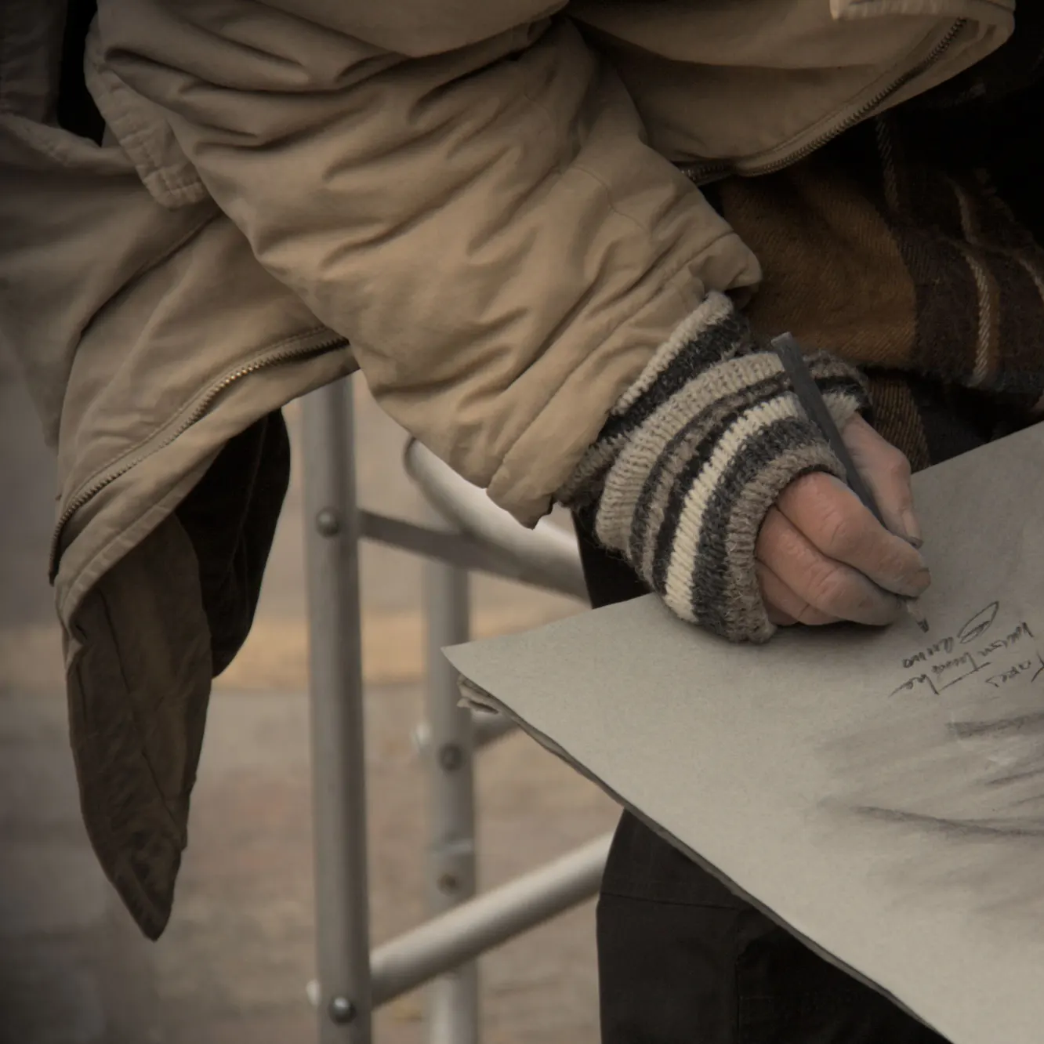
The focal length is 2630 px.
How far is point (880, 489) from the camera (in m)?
1.20
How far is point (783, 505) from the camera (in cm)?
117.1
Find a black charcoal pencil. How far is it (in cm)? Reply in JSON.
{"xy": [832, 437], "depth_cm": 119.3}
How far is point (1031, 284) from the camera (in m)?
1.33
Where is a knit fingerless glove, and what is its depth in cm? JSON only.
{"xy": [705, 465], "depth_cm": 116.5}
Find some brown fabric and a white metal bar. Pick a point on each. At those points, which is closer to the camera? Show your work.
Brown fabric: pixel (922, 284), depth: about 129.7 cm
White metal bar: pixel (335, 723), depth: about 166.5 cm
Compare the depths: 129.7 < 166.5
Closer to the camera: brown fabric
